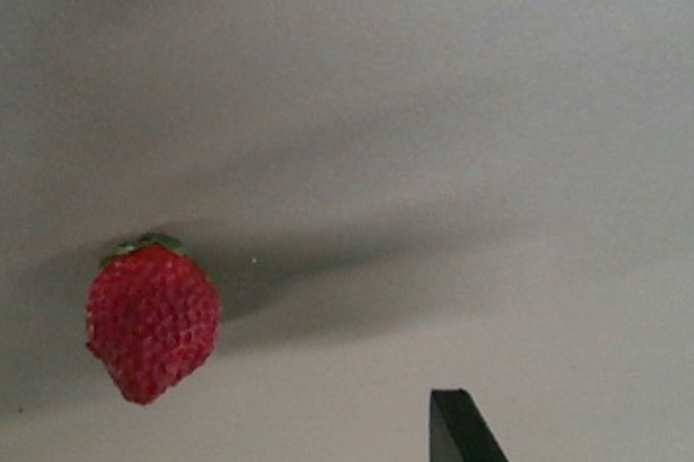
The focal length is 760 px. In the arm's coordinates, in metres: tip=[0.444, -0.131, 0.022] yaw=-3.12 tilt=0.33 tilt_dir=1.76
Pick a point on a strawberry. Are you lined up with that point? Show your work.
Strawberry: at (151, 310)
Going straight down, the gripper lands at: (208, 369)
Error right in the image ≈ -0.012 m
Error up in the image ≈ 0.018 m
Image right, in the arm's axes = (cos(yaw), sin(yaw)) = (cos(-3.12), sin(-3.12)) = (-1.000, -0.022)
Image up, in the arm's axes = (-sin(yaw), cos(yaw)) = (0.022, -1.000)
Move = error right × image right + error up × image up = -0.012 × (-1.000, -0.022) + 0.018 × (0.022, -1.000) = (0.012, -0.018) m
Goal = tip + move = (0.444, -0.131) + (0.012, -0.018) = (0.456, -0.149) m
Length of the move = √(0.012² + (-0.018)²) = 0.022 m
Lined up (within 0.02 m)? 0.022 ≥ 0.02, so no
